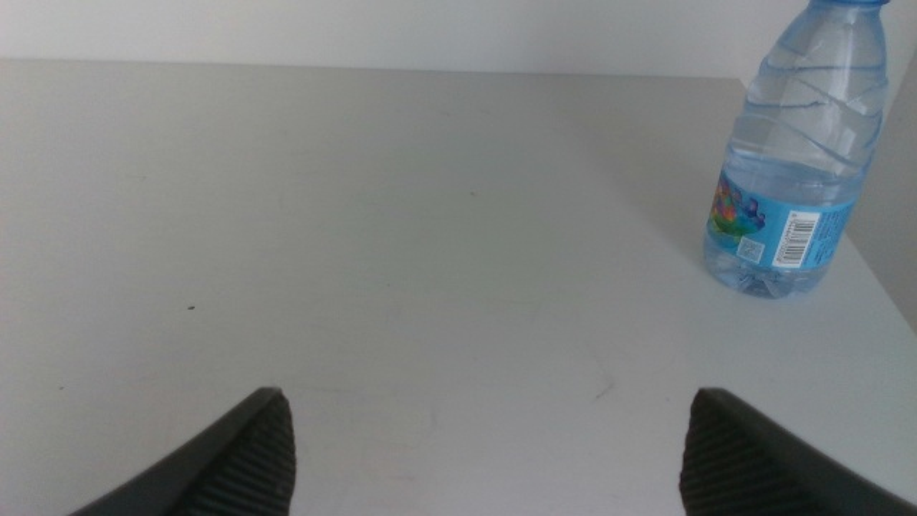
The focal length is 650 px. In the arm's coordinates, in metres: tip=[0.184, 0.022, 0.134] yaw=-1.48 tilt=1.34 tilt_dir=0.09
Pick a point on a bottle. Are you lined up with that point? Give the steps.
Bottle: pixel (807, 126)
Where the gripper would land, going straight down: below the picture
Error right in the picture ≈ 0.148 m
Error up in the picture ≈ 0.195 m
Picture right, in the arm's axes = (cos(yaw), sin(yaw)) = (cos(-1.48), sin(-1.48)) = (0.091, -0.996)
Picture up, in the arm's axes = (-sin(yaw), cos(yaw)) = (0.996, 0.091)
Move = error right × picture right + error up × picture up = 0.148 × (0.091, -0.996) + 0.195 × (0.996, 0.091) = (0.208, -0.130) m
Goal = tip + move = (0.184, 0.022) + (0.208, -0.130) = (0.392, -0.108) m
Distance to move = √(0.208² + (-0.130)²) = 0.245 m
Lined up (within 0.02 m)? 0.245 ≥ 0.02, so no
